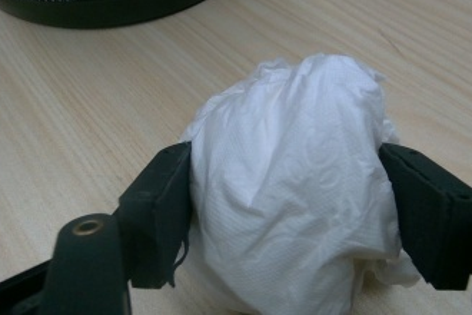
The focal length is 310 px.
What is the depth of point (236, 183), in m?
0.072
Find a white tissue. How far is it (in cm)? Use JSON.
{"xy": [293, 195], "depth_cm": 6.9}
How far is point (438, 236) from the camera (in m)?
0.065
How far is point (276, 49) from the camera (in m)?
0.167
